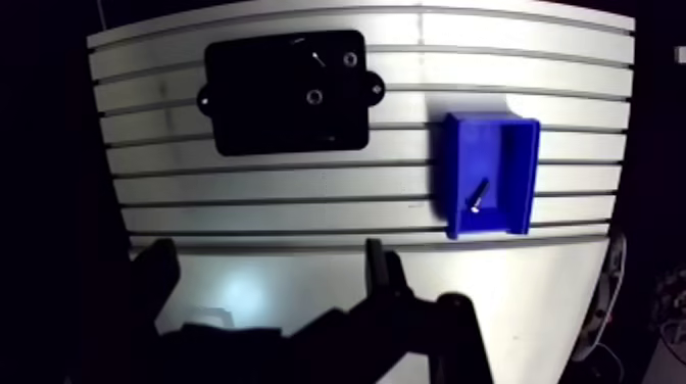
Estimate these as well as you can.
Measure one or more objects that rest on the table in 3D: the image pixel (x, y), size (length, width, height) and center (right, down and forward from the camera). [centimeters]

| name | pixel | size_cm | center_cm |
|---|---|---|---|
| blue plastic bin | [490, 164] | [16.1, 11.4, 7.3] | [18.0, -2.2, 47.1] |

